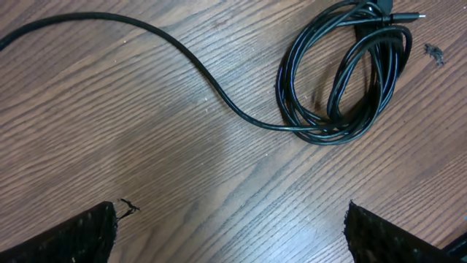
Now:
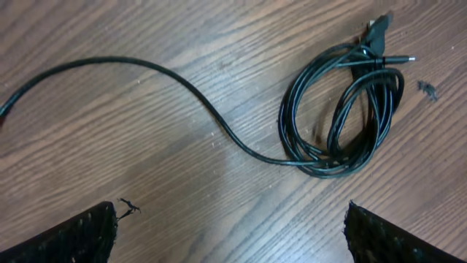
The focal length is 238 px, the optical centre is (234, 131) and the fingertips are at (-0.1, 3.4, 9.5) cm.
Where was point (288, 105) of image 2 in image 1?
[287, 69]
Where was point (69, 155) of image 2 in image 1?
[53, 121]
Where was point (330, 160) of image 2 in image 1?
[330, 126]
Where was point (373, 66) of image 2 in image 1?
[379, 26]
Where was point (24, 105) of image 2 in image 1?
out of view
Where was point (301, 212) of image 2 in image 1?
[298, 181]
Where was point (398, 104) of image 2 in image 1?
[402, 68]
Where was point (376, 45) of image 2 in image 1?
[383, 2]
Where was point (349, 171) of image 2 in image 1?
[348, 138]
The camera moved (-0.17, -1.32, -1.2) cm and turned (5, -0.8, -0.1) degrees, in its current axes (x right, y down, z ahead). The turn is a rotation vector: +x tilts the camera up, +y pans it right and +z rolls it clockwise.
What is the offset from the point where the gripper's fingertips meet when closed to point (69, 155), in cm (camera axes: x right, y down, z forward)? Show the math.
Match in image 1: (53, 121)
Lens distortion: small
With the camera's turn undone = (53, 121) rotated by (-5, 0.8, 0.1) degrees = (58, 141)
Disparity in y = 141 - 155 = -14 px
Pixels from centre = 141 - 131 = 10 px
Depth = (focal length × move down - pixels from centre × move ahead) / disparity = (238 × (-1.32) - 10 × (-1.2)) / (-14) = (-314.16 - (-12)) / (-14) = -302.16 / (-14) = 21.6 cm
Right of the camera = (x - centre x) × depth / focal length = (69 - 234) × 21.6 / 238 = -15.0 cm
Down from the camera = (y - centre y) × depth / focal length = (155 - 131) × 21.6 / 238 = 2.2 cm
Offset = (right, down, depth) - fingertips = (-15.0, 2.2, 21.6) - (-0.1, 3.4, 9.5) = (-14.9, -1.2, 12.1) cm
Between the fingers? no
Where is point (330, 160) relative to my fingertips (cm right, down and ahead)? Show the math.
Match in image 1: (330, 126)
Lens distortion: small
With the camera's turn undone = (330, 126) rotated by (-5, 0.8, 0.1) degrees = (334, 147)
Disparity in y = 147 - 160 = -13 px
Pixels from centre = 147 - 131 = 16 px
Depth = (focal length × move down - pixels from centre × move ahead) / disparity = (238 × (-1.32) - 16 × (-1.2)) / (-13) = (-314.16 - (-19.2)) / (-13) = -294.96 / (-13) = 22.7 cm
Right of the camera ≈ 9.3 cm
Down from the camera ≈ 2.7 cm
Offset = (right, down, depth) - fingertips = (9.3, 2.7, 22.7) - (-0.1, 3.4, 9.5) = (9.4, -0.7, 13.2) cm
Between the fingers? no
